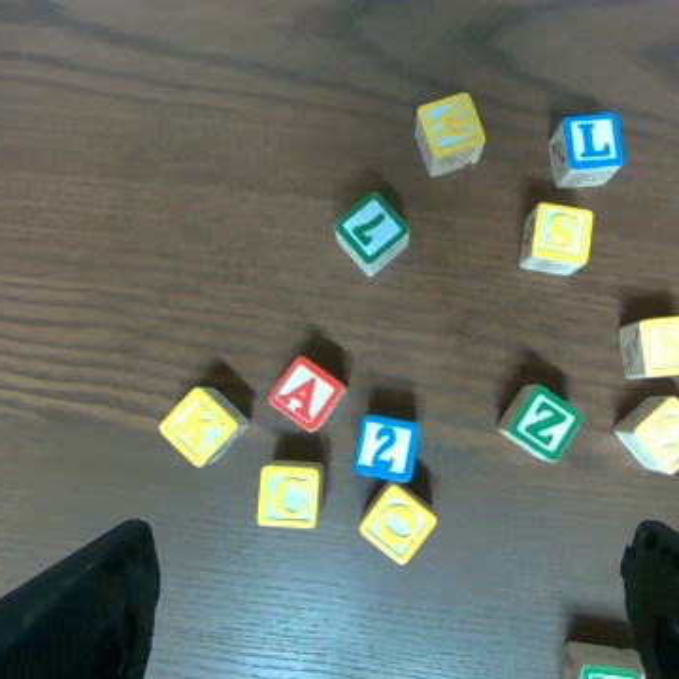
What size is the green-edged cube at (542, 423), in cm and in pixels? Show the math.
Real size ~ 3.4 cm
Opposite edges: (512, 405), (570, 440)
Apparent size = sqrt((570 - 512)**2 + (440 - 405)**2) = 68 px
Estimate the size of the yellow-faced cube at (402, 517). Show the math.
Real size ~ 3.2 cm
Opposite edges: (378, 548), (418, 498)
Apparent size = sqrt((418 - 378)**2 + (548 - 498)**2) = 64 px
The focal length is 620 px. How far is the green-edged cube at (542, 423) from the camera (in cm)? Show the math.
Distance from the camera = focal length * real size / apparent size = 620 * 3.4 / 68 = 31.0 cm
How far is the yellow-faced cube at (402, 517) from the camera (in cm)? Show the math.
Distance from the camera = focal length * real size / apparent size = 620 * 3.2 / 64 = 31.0 cm
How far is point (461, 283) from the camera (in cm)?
35.2
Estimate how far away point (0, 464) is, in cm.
34.0
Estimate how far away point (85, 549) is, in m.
0.081
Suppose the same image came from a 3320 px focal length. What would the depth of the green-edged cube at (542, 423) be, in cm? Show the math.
Distance from the camera = focal length * real size / apparent size = 3320 * 3.4 / 68 = 166.0 cm
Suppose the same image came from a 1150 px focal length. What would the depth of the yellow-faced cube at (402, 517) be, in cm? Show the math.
Distance from the camera = focal length * real size / apparent size = 1150 * 3.2 / 64 = 57.5 cm
